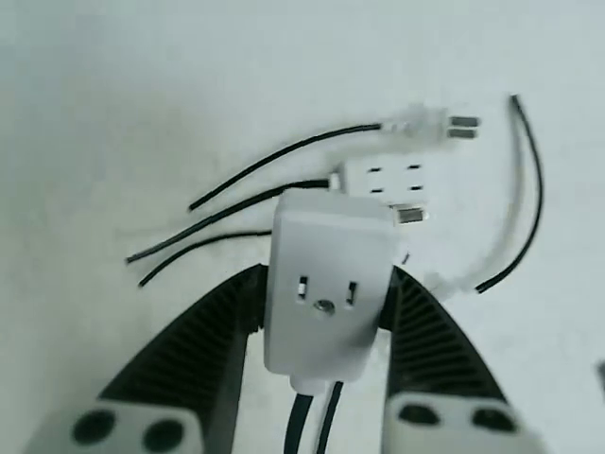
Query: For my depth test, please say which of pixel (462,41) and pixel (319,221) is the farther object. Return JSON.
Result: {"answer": "pixel (462,41)"}
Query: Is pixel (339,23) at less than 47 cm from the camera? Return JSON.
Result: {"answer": true}
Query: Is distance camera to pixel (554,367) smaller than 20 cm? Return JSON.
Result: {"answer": false}
